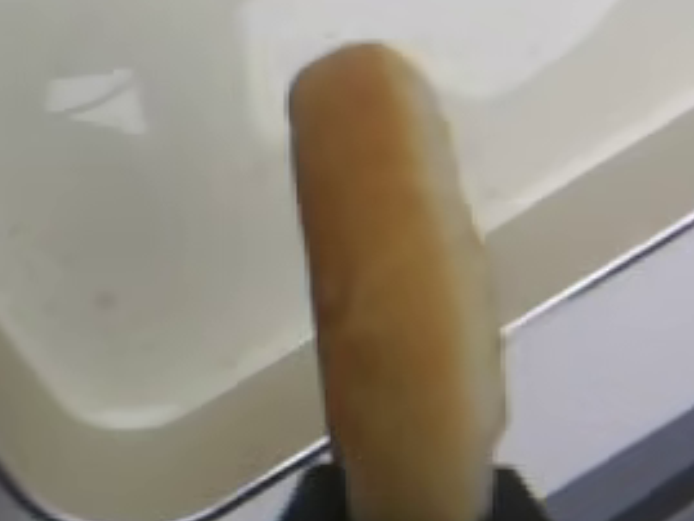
### closest to cam between the spot at (481, 437) and the spot at (179, 16)? Format: JSON
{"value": "spot at (481, 437)"}

### So how far is the spot at (419, 246) from the spot at (617, 318)? I need it in mm. A rough figure will do. Format: JSON
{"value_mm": 186}

### which of the spot at (581, 336) and the spot at (419, 246) does the camera see from farther away
Format: JSON
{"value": "spot at (581, 336)"}

